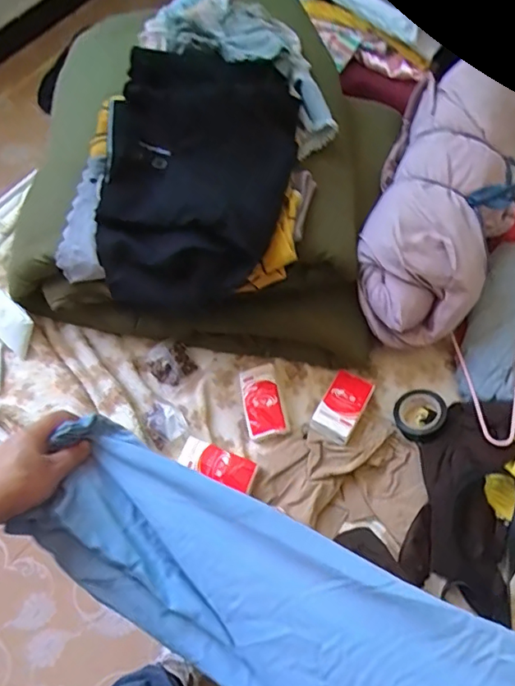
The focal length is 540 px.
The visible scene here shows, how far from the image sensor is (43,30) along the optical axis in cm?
141.1

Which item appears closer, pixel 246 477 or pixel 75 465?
pixel 75 465

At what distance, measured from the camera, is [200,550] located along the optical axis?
0.500m

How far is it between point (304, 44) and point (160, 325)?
17.62 inches

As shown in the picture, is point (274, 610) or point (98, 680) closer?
point (274, 610)

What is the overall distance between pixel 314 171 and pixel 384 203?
0.337ft

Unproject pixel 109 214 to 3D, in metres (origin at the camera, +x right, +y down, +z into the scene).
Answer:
(-0.176, -0.153, 0.640)

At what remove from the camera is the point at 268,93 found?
642 millimetres

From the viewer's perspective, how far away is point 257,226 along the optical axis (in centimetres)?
62.3

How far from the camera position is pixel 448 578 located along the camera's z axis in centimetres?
65.6

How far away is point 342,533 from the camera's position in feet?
2.257

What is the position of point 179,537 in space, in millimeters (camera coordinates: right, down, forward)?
(-73, 183, 507)

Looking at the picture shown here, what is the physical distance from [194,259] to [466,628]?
440 millimetres

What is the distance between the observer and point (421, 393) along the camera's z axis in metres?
0.735

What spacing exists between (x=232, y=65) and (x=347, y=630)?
649 mm

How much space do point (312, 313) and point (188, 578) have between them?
36.6 cm

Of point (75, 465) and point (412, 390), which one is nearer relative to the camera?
point (75, 465)

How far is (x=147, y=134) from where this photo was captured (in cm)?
65.0

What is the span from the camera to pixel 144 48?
2.246 ft

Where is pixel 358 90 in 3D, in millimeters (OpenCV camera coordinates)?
(171, -427, 912)

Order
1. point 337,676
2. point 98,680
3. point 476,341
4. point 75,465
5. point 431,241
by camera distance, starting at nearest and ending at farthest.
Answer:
1. point 337,676
2. point 75,465
3. point 431,241
4. point 476,341
5. point 98,680

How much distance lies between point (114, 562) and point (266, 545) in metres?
0.143

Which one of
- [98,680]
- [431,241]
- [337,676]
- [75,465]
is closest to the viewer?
[337,676]
